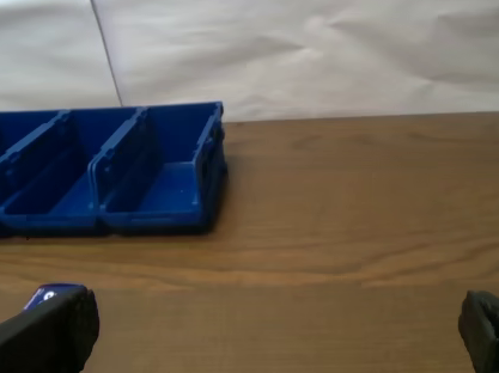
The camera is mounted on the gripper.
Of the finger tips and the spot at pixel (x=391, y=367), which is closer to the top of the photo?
the finger tips

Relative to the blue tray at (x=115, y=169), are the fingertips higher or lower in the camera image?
lower

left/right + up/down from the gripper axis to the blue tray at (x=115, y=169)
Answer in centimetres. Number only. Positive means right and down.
-16.8, 10.4

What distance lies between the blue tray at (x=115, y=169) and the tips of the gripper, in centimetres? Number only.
32.8

